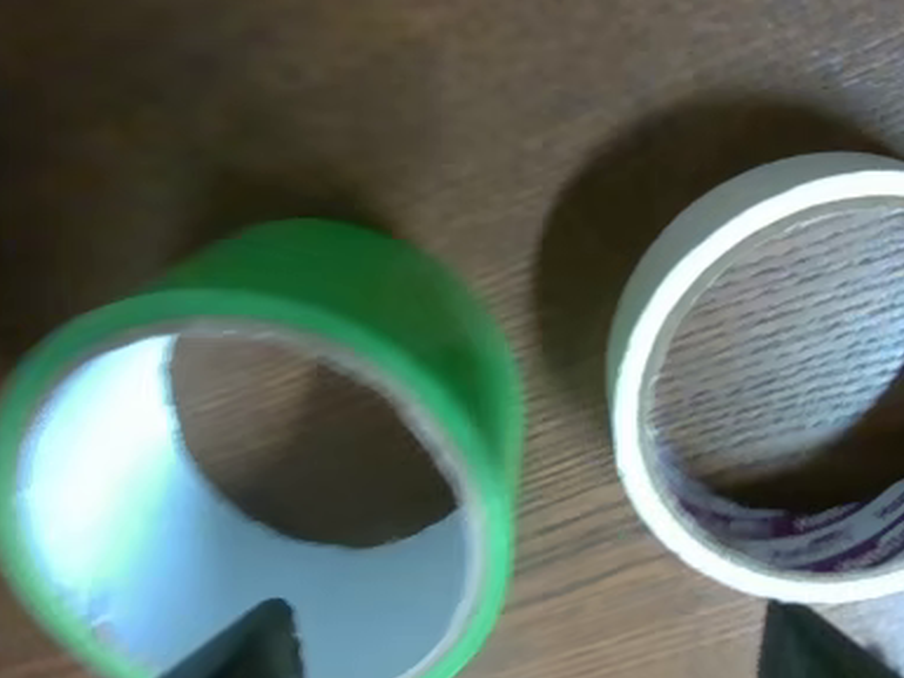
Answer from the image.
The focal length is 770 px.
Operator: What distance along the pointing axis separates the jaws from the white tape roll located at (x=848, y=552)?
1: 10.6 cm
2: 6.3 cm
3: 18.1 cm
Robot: 2
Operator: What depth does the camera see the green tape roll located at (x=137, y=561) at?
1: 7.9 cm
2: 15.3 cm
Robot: 2
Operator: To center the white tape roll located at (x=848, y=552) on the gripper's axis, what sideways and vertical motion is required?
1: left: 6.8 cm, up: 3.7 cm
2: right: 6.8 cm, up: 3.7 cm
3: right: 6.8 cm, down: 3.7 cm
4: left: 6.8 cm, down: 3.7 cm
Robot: 3
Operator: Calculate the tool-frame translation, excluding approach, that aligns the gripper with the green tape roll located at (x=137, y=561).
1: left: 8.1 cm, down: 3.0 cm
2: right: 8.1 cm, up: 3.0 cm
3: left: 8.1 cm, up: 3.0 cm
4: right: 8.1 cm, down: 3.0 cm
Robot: 1
